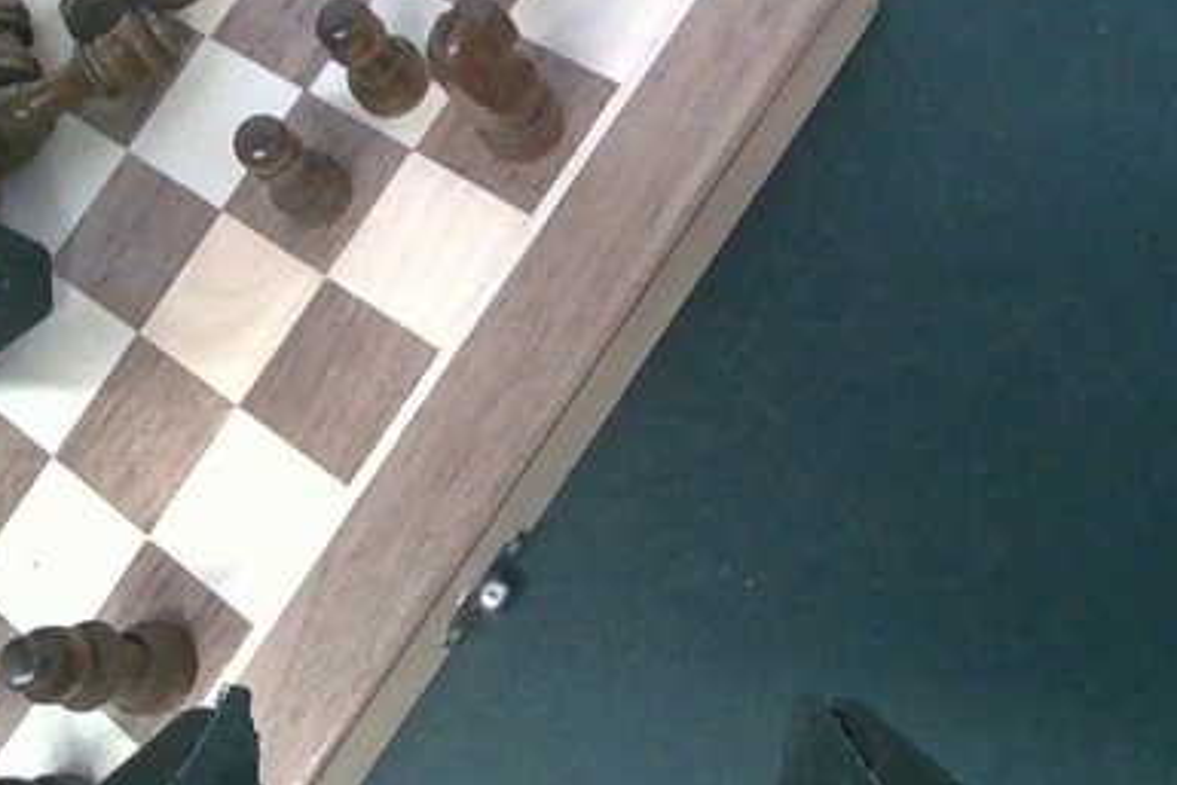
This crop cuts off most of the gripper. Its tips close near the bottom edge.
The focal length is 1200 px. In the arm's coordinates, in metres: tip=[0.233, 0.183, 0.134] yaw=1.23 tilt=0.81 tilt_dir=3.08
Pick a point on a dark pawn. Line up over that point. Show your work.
Dark pawn: at (386, 62)
Spot straight below the gripper: (723, 758)
Error right in the image ≈ -0.051 m
Error up in the image ≈ 0.126 m
Image right, in the arm's axes = (cos(yaw), sin(yaw)) = (cos(1.23), sin(1.23)) = (0.334, 0.942)
Image up, in the arm's axes = (-sin(yaw), cos(yaw)) = (-0.942, 0.334)
Move = error right × image right + error up × image up = -0.051 × (0.334, 0.942) + 0.126 × (-0.942, 0.334) = (-0.136, -0.006) m
Target = tip + move = (0.233, 0.183) + (-0.136, -0.006) = (0.097, 0.177) m
Length of the move = √((-0.136)² + (-0.006)²) = 0.136 m
Lined up already (within 0.02 m)? 0.136 ≥ 0.02, so no
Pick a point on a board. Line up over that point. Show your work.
Board: at (270, 429)
Spot straight below the gripper: (723, 758)
Error right in the image ≈ -0.080 m
Error up in the image ≈ 0.060 m
Image right, in the arm's axes = (cos(yaw), sin(yaw)) = (cos(1.23), sin(1.23)) = (0.334, 0.942)
Image up, in the arm's axes = (-sin(yaw), cos(yaw)) = (-0.942, 0.334)
Move = error right × image right + error up × image up = -0.080 × (0.334, 0.942) + 0.060 × (-0.942, 0.334) = (-0.083, -0.055) m
Target = tip + move = (0.233, 0.183) + (-0.083, -0.055) = (0.150, 0.128) m
Length of the move = √((-0.083)² + (-0.055)²) = 0.100 m
Lined up already (within 0.02 m)? 0.100 ≥ 0.02, so no
